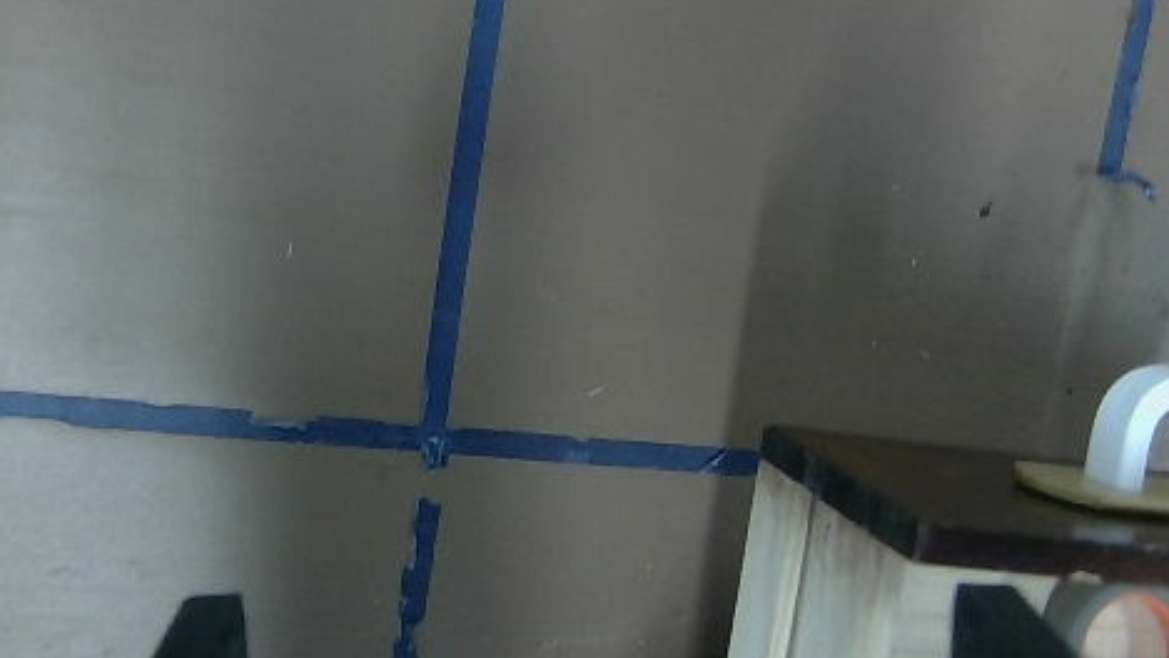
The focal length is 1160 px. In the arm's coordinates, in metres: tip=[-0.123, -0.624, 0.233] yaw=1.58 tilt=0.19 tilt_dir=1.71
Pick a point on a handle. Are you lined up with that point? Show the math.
Handle: pixel (1145, 395)
Where the gripper would land: (407, 314)
Offset right in the image ≈ 0.163 m
Offset up in the image ≈ -0.002 m
Image right, in the arm's axes = (cos(yaw), sin(yaw)) = (cos(1.58), sin(1.58)) = (-0.009, 1.000)
Image up, in the arm's axes = (-sin(yaw), cos(yaw)) = (-1.000, -0.009)
Move = offset right × image right + offset up × image up = 0.163 × (-0.009, 1.000) + (-0.002) × (-1.000, -0.009) = (0.001, 0.163) m
New position = tip + move = (-0.123, -0.624) + (0.001, 0.163) = (-0.122, -0.461) m
Length of the move = √(0.001² + 0.163²) = 0.163 m
Lined up (within 0.02 m)? 0.163 ≥ 0.02, so no
